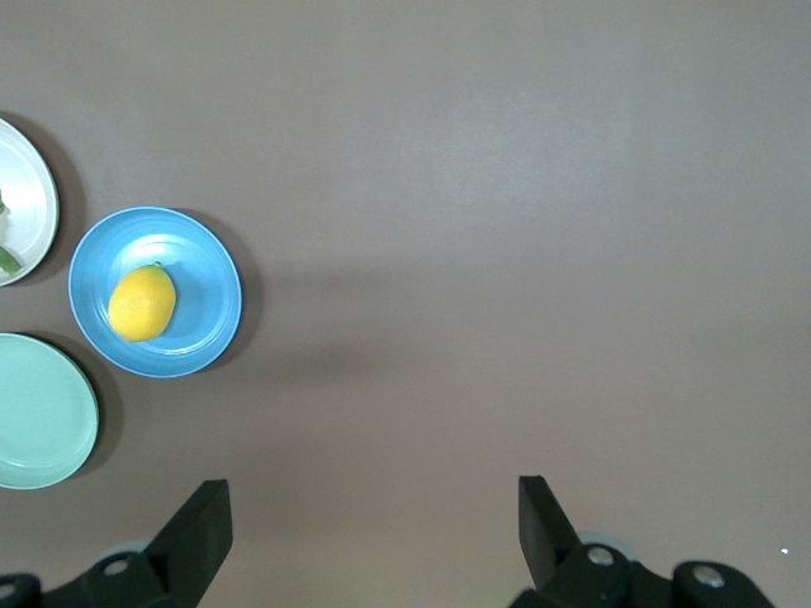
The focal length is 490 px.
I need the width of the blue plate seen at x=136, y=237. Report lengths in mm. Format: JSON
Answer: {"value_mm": 200}
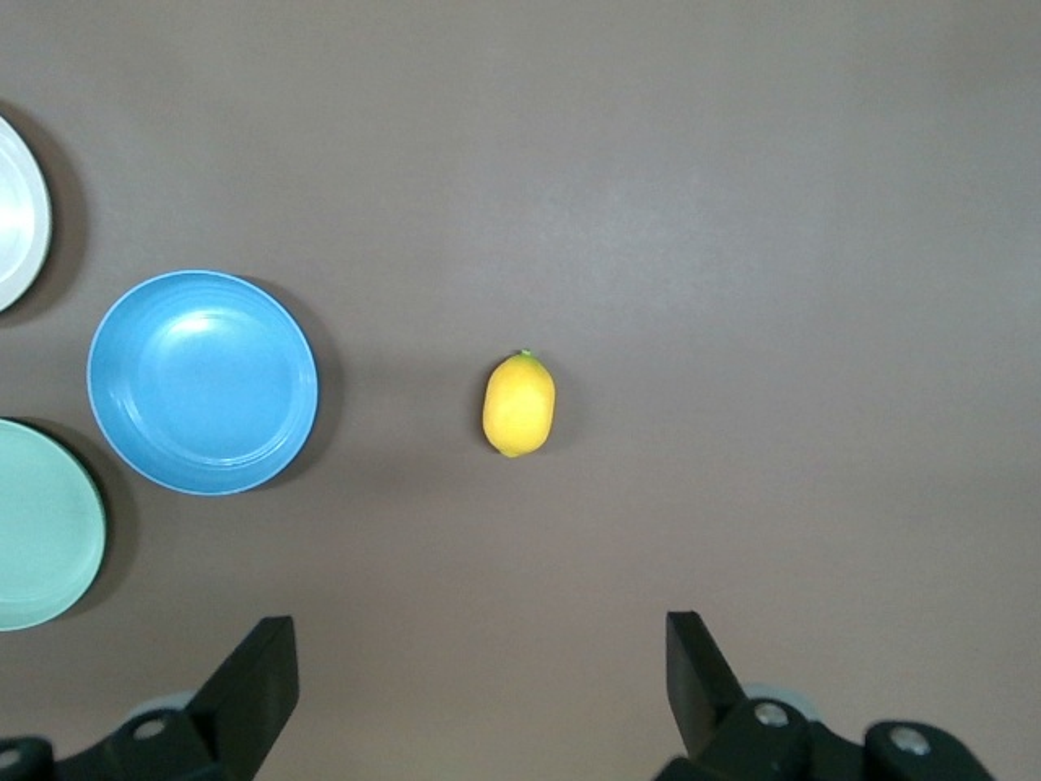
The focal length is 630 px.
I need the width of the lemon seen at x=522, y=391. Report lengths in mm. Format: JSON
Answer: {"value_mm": 57}
